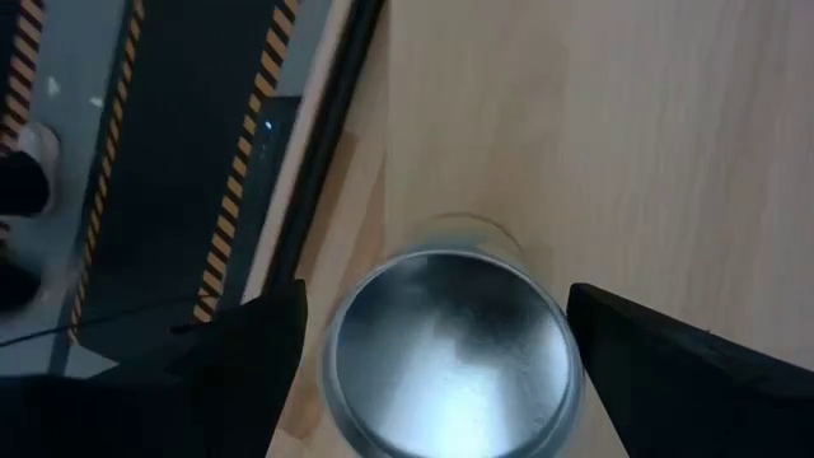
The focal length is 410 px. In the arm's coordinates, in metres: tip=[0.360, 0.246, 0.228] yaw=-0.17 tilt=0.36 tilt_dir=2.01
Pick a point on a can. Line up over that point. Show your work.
Can: at (448, 342)
Where the gripper would land: (447, 304)
Error right in the picture ≈ 0.001 m
Error up in the picture ≈ -0.009 m
Picture right, in the arm's axes = (cos(yaw), sin(yaw)) = (cos(-0.17), sin(-0.17)) = (0.986, -0.169)
Picture up, in the arm's axes = (-sin(yaw), cos(yaw)) = (0.169, 0.986)
Move = error right · picture right + error up · picture up = 0.001 · (0.986, -0.169) + (-0.009) · (0.169, 0.986) = (-0.001, -0.009) m
Target = tip + move = (0.360, 0.246) + (-0.001, -0.009) = (0.359, 0.237) m
Distance to move = √((-0.001)² + (-0.009)²) = 0.009 m
Lined up already (within 0.02 m)? 0.009 < 0.02, so yes
